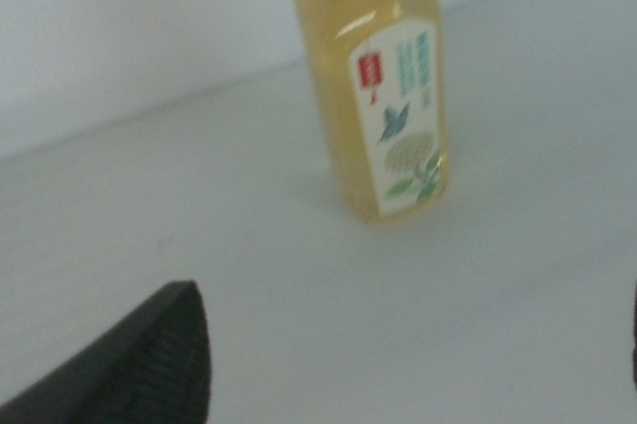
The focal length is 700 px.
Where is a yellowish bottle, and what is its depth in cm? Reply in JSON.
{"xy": [368, 5], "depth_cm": 28.9}
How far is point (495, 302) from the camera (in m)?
0.344
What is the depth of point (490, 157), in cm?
41.5
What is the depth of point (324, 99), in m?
0.329
